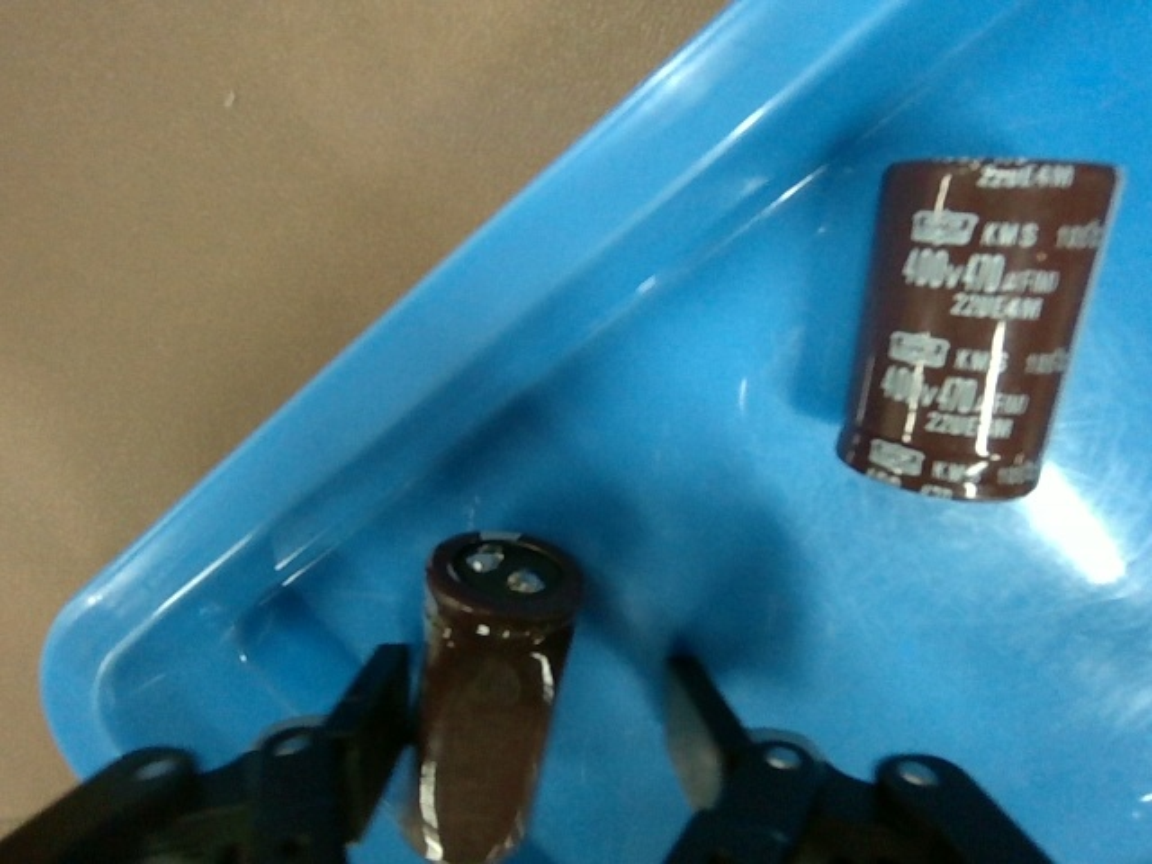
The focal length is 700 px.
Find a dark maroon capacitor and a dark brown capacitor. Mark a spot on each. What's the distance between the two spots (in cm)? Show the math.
Dark maroon capacitor: at (985, 252), depth ≈ 9.0 cm
Dark brown capacitor: at (501, 589), depth ≈ 11.9 cm
Difference in the image plane ≈ 8.3 cm
Depth difference = 11.9 − 9.0 = 2.9 cm
Straight-line distance = √(difference in the image plane² + depth difference²) = √(8.3² + 2.9²) = 8.8 cm
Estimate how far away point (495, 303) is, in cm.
10.0
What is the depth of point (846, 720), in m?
0.15
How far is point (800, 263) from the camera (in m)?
0.12
